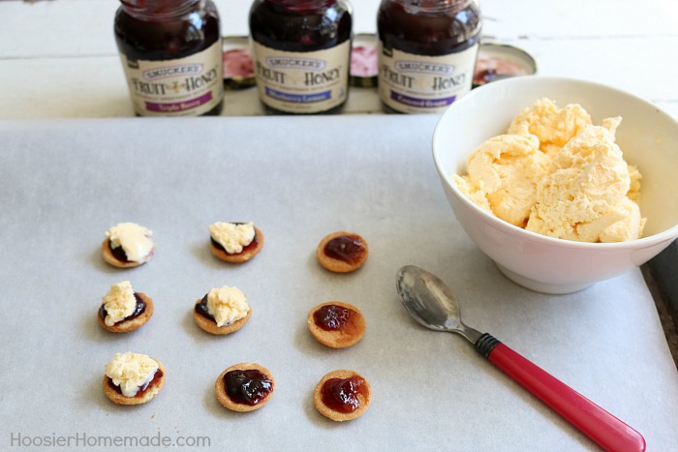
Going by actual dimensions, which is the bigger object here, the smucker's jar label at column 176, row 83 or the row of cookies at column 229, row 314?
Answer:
The row of cookies
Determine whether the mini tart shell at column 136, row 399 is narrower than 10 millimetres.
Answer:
No
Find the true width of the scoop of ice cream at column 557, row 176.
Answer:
Roughly 100 millimetres
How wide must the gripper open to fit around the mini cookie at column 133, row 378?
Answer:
Roughly 35 millimetres
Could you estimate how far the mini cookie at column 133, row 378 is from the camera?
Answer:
Roughly 544 millimetres
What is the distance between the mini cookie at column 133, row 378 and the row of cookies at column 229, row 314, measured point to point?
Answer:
Roughly 69 millimetres
